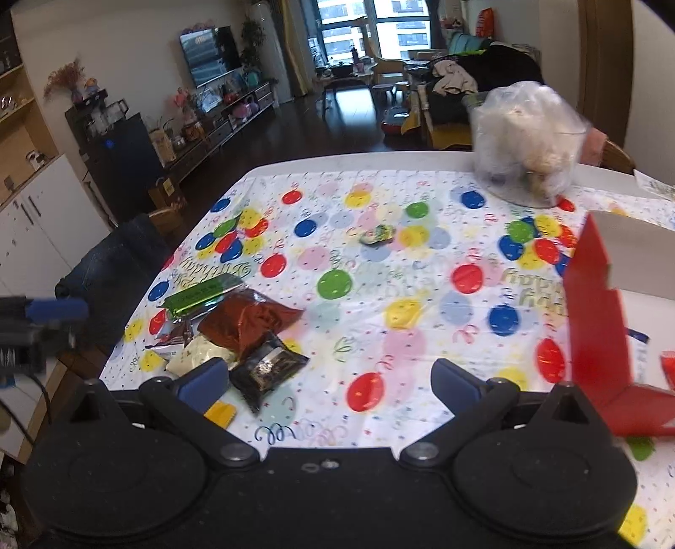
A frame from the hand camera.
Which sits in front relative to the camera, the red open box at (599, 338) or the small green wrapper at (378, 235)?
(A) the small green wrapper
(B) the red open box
B

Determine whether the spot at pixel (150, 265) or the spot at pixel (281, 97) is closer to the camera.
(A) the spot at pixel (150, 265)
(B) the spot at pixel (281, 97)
A

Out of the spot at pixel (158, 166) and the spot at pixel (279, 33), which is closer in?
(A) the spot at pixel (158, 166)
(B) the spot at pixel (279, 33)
A

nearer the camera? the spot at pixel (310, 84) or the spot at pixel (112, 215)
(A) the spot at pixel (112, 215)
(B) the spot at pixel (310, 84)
A

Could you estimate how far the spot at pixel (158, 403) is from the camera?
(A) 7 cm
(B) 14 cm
A

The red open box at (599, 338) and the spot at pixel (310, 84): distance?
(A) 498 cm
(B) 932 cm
A

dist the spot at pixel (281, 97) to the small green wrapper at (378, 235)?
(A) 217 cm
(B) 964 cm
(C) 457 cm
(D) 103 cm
C

